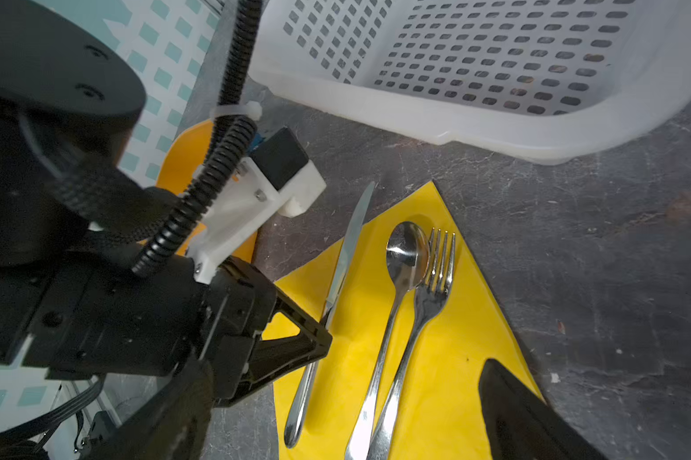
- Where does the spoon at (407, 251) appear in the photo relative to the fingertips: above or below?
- Above
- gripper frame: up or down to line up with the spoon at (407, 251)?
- Down
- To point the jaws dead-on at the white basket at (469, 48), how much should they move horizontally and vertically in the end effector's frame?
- 10.3 centimetres right and 8.9 centimetres up
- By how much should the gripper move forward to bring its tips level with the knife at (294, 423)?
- Approx. 7.4 centimetres
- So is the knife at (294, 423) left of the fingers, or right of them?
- Left
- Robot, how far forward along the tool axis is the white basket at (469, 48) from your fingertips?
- Approx. 20.6 centimetres
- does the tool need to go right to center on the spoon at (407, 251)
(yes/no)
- Yes
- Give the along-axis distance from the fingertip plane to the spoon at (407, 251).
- Approx. 11.4 centimetres
